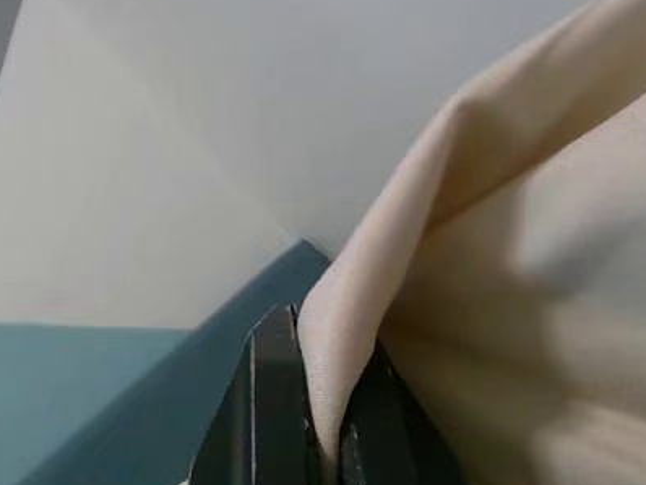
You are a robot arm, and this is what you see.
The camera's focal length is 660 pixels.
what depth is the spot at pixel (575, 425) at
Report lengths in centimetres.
~8.7 cm
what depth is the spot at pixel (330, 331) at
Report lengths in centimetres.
~7.8 cm
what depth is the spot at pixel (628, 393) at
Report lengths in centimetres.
~8.5 cm
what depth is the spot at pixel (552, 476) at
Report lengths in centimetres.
~8.6 cm
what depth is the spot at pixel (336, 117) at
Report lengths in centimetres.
~91.2 cm
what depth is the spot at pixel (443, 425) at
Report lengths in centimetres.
~9.5 cm
